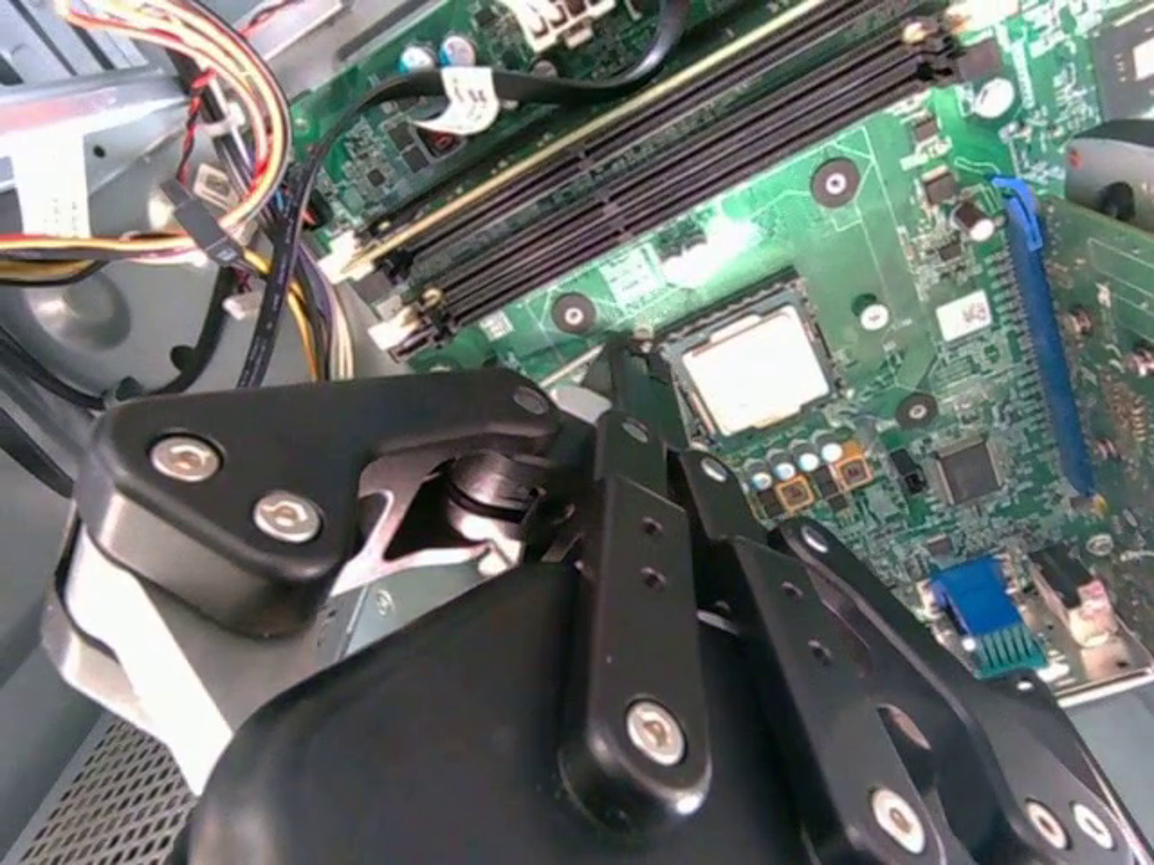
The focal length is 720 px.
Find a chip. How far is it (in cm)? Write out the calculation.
Location: (967, 469)
Endpoints: (943, 480), (994, 463)
Apparent size = √((994 − 943)² + (480 − 463)²) = 54 px
Real size ≈ 1.6 cm
Depth = focal length × real size ÷ apparent size = 720 × 1.6 ÷ 54 = 21.3 cm
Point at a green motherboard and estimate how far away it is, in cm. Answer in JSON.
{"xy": [888, 413], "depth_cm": 21.5}
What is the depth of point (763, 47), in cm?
15.9
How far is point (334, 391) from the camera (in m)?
0.09
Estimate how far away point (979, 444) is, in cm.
21.7
